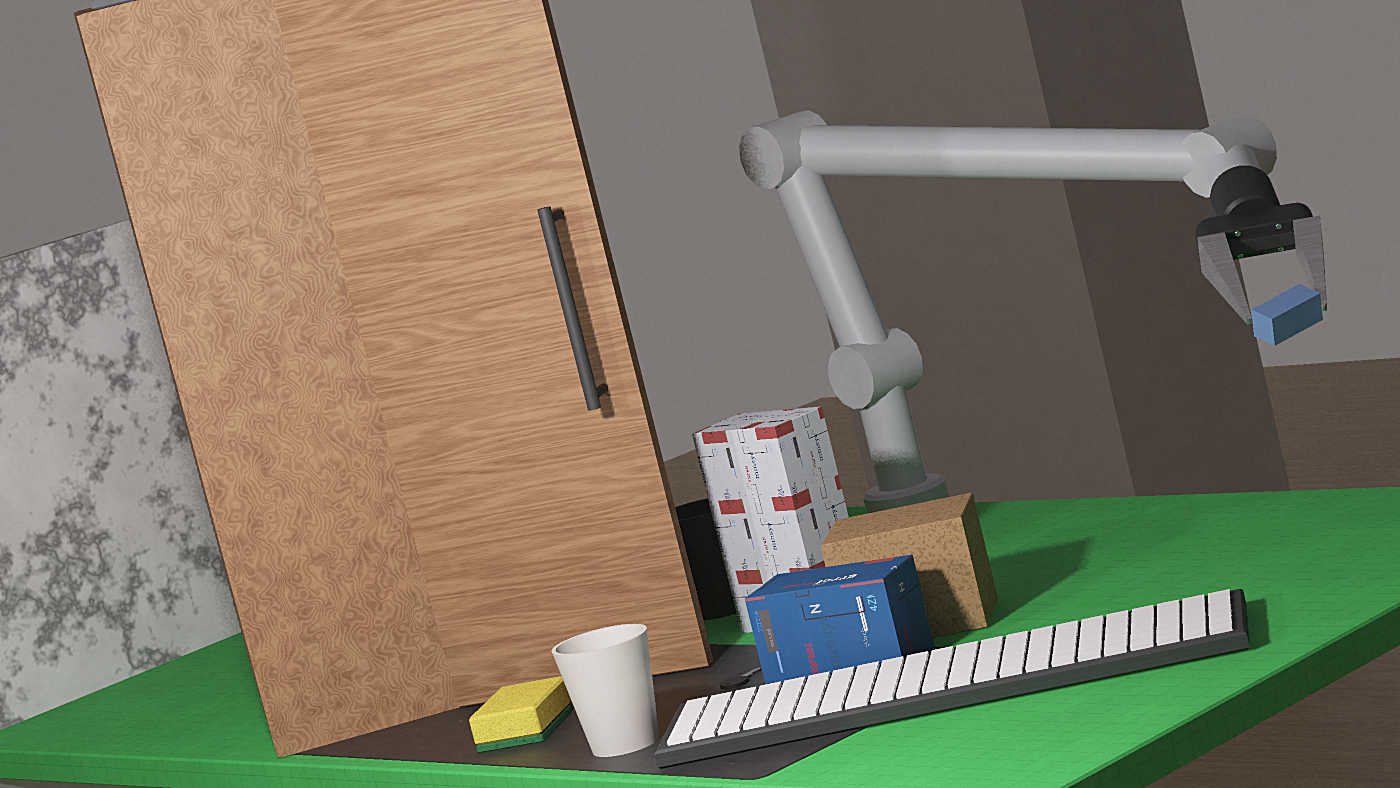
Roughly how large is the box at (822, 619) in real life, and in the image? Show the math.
True size ≈ 13.2 cm
Endpoints: (753, 634), (922, 599)
Apparent size = sqrt((922 - 753)^2 + (634 - 599)^2) = 173 px
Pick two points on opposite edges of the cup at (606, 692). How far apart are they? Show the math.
True size ≈ 6.1 cm
Endpoints: (572, 701), (652, 681)
Apparent size = sqrt((652 - 572)^2 + (701 - 681)^2) = 82 px
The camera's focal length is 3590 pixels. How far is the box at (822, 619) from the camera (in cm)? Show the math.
Distance = focal length * true size / apparent size = 3590 * 13.2 / 173 = 273.9 cm
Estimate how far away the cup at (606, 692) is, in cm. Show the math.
Distance = focal length * true size / apparent size = 3590 * 6.1 / 82 = 267.1 cm
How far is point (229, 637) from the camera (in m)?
3.51
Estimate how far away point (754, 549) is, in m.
2.94
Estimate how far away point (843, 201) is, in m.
5.82
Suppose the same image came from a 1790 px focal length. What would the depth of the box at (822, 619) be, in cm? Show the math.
Distance = focal length * true size / apparent size = 1790 * 13.2 / 173 = 136.6 cm
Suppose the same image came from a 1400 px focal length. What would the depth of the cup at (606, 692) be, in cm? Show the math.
Distance = focal length * true size / apparent size = 1400 * 6.1 / 82 = 104.1 cm
